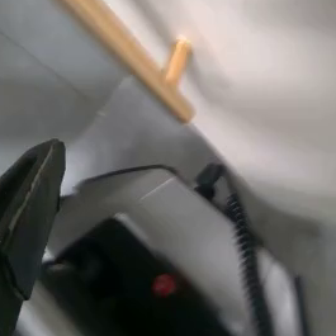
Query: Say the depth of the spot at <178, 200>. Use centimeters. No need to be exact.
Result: Maybe 71 centimeters.
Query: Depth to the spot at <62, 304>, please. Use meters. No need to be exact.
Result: That's 0.53 meters.
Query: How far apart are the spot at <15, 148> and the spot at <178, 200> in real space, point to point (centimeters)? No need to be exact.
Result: Approximately 51 centimeters.
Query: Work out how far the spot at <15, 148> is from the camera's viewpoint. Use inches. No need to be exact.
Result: It's about 41 inches away.
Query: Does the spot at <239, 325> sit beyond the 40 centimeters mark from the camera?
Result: Yes.
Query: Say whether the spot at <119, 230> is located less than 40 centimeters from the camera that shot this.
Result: No.
